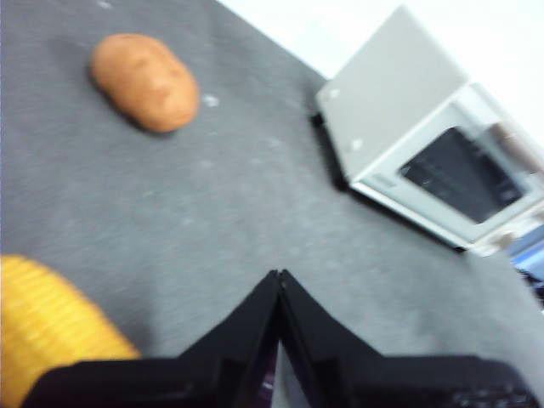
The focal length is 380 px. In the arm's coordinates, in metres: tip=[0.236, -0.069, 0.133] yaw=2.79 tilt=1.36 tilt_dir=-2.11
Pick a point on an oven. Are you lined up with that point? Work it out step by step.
Oven: at (433, 144)
Spot straight below the gripper: below the picture
Gap right in the picture: about 0.219 m
Gap up in the picture: about 0.327 m
Picture right, in the arm's axes = (cos(yaw), sin(yaw)) = (cos(2.79), sin(2.79)) = (-0.939, 0.344)
Picture up, in the arm's axes = (-sin(yaw), cos(yaw)) = (-0.344, -0.939)
Move = gap right * picture right + gap up * picture up = 0.219 * (-0.939, 0.344) + 0.327 * (-0.344, -0.939) = (-0.318, -0.232) m
Target = tip + move = (0.236, -0.069) + (-0.318, -0.232) = (-0.082, -0.301) m
Distance to move = sqrt((-0.318)^2 + (-0.232)^2) = 0.394 m
Lined up (within 0.02 m)? 0.394 >= 0.02, so no
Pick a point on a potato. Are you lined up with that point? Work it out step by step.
Potato: at (146, 82)
Spot straight below the gripper: below the picture
Gap right in the picture: about -0.076 m
Gap up in the picture: about 0.215 m
Picture right, in the arm's axes = (cos(yaw), sin(yaw)) = (cos(2.79), sin(2.79)) = (-0.939, 0.344)
Picture up, in the arm's axes = (-sin(yaw), cos(yaw)) = (-0.344, -0.939)
Move = gap right * picture right + gap up * picture up = -0.076 * (-0.939, 0.344) + 0.215 * (-0.344, -0.939) = (-0.003, -0.228) m
Target = tip + move = (0.236, -0.069) + (-0.003, -0.228) = (0.233, -0.297) m
Distance to move = sqrt((-0.003)^2 + (-0.228)^2) = 0.228 m
Lined up (within 0.02 m)? 0.228 >= 0.02, so no
